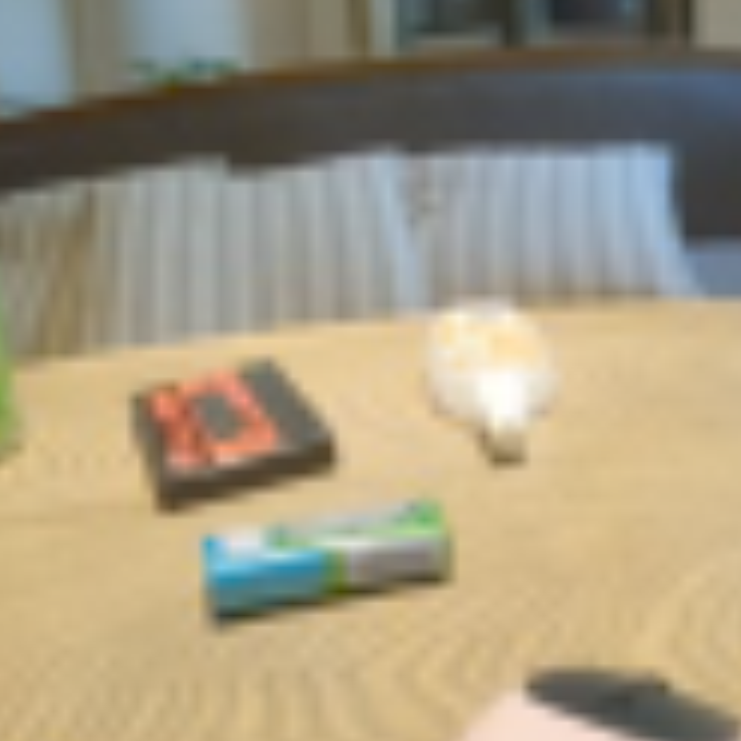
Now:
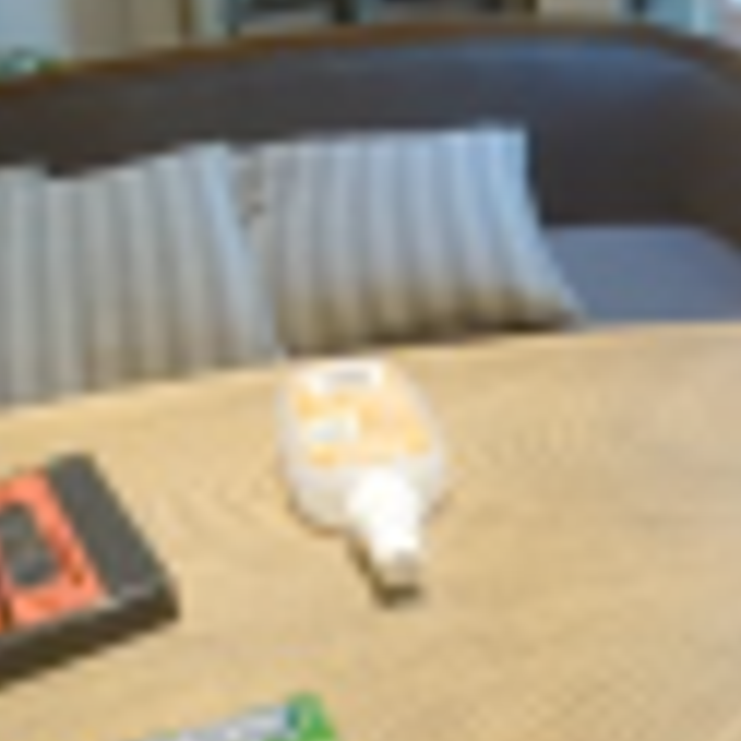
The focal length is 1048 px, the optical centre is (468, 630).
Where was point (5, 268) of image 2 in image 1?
[192, 251]
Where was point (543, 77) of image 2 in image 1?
[689, 103]
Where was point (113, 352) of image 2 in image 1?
[288, 317]
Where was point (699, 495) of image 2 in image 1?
out of view
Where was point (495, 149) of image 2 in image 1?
[644, 168]
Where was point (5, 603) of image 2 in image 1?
[205, 448]
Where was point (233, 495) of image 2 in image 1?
[385, 396]
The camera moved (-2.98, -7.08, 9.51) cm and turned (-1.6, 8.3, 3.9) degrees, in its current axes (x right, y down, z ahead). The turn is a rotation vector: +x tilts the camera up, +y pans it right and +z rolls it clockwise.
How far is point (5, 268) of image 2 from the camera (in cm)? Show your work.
Same point in image 1: (192, 251)
Lens distortion: too large to triangulate
Depth by eye ≈ 101.9 cm
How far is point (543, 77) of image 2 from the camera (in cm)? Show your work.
Same point in image 1: (689, 103)
Lens distortion: too large to triangulate
Depth by eye ≈ 122.5 cm
